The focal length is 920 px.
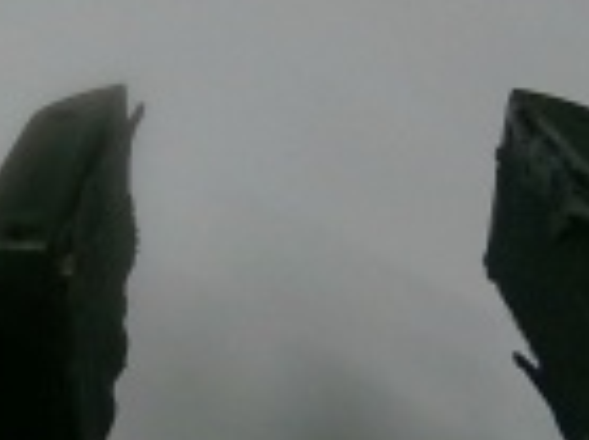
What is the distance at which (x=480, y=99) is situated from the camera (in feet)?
0.710

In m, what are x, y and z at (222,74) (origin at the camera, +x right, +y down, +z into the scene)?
(-0.017, -0.034, 0.208)

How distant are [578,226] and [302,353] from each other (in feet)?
0.305

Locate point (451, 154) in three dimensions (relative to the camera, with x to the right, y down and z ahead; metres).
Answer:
(0.034, -0.015, 0.205)

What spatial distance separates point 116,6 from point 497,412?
0.124m

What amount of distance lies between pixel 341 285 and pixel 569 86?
0.084 meters

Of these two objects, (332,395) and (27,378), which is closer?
(27,378)

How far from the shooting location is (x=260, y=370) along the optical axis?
0.168 meters

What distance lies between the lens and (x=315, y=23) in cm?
22.3

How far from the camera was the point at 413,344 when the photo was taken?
0.579 feet

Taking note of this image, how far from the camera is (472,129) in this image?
21.1cm

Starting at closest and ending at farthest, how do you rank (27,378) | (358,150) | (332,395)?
(27,378) < (332,395) < (358,150)

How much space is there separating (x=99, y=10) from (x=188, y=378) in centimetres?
9.6

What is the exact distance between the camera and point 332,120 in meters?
0.205

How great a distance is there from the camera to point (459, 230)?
0.194m

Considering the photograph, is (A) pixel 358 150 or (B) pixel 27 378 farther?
(A) pixel 358 150

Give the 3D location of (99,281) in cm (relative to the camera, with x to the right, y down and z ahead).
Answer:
(-1.8, 0.6, 8.5)

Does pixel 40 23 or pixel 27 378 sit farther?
pixel 40 23

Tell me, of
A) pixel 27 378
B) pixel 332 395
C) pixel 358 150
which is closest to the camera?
pixel 27 378

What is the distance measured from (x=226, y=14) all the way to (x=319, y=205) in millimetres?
59

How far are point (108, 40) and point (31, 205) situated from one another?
0.138 m

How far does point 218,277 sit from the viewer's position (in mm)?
178

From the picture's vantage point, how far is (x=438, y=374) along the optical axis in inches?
6.85
